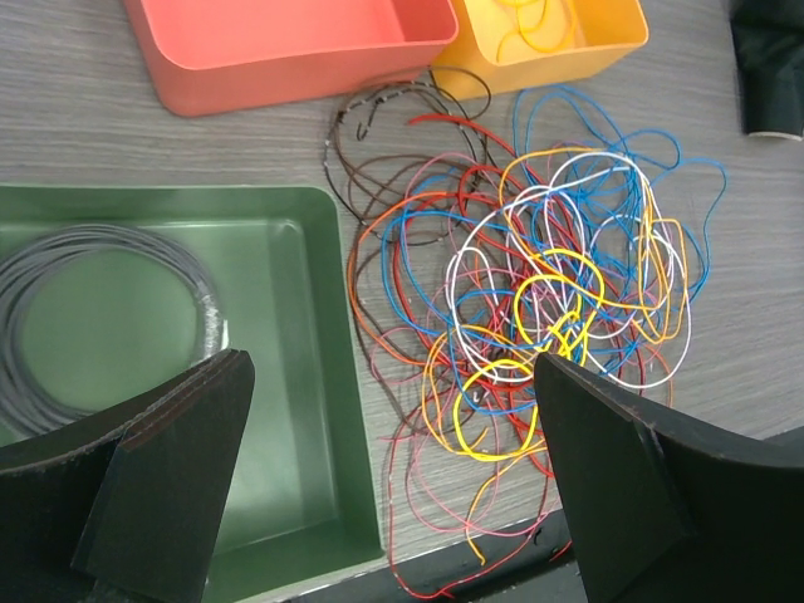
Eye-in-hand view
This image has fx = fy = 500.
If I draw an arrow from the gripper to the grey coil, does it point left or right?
left
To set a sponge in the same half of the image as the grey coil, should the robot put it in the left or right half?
left
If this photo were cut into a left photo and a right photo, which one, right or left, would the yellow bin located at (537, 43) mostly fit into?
right
